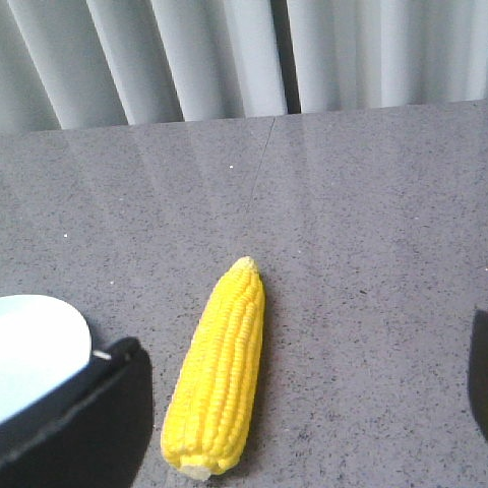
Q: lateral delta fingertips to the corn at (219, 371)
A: 2.3 inches to the left
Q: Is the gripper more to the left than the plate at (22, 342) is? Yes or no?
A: no
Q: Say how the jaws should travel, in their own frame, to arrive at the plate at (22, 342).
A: 9.2 inches to the left; 6.2 inches down; 10.1 inches forward
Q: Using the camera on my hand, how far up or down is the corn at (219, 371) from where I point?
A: 4.8 inches down
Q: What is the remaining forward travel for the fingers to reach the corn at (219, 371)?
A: 6.6 inches
